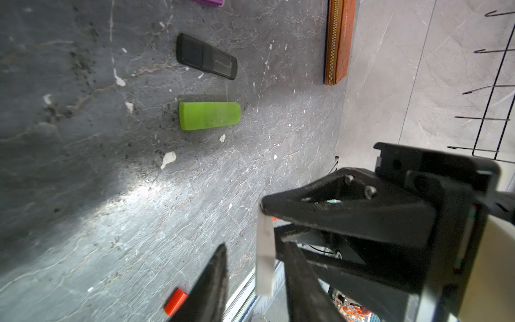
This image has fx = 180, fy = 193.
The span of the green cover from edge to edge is 1.8 centimeters.
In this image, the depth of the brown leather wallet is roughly 32.7 centimeters.
